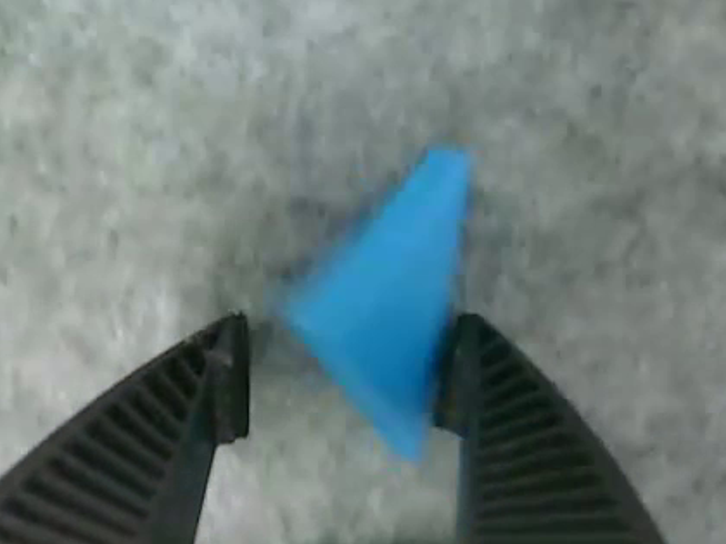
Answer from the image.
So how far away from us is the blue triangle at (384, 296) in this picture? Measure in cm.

11.0

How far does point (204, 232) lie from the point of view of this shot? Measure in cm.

11.6

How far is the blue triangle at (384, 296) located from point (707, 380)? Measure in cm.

5.5

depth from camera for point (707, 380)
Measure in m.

0.130

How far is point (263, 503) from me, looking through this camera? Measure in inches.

5.0

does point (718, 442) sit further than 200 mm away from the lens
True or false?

false

